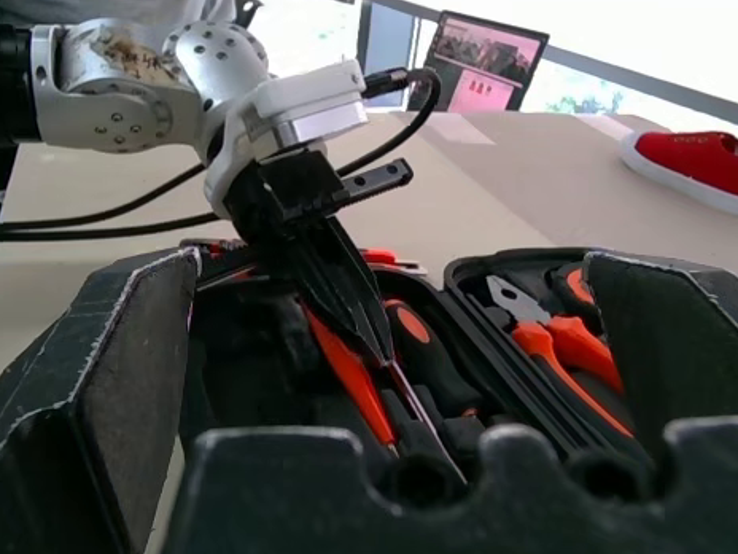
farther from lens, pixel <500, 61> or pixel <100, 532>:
pixel <500, 61>
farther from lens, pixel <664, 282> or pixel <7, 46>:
pixel <7, 46>
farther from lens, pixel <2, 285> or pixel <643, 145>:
pixel <643, 145>
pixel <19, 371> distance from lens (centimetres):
6.2
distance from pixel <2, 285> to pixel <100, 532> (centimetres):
32.7
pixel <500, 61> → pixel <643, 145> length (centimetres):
45.8
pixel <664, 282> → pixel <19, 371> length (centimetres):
7.6
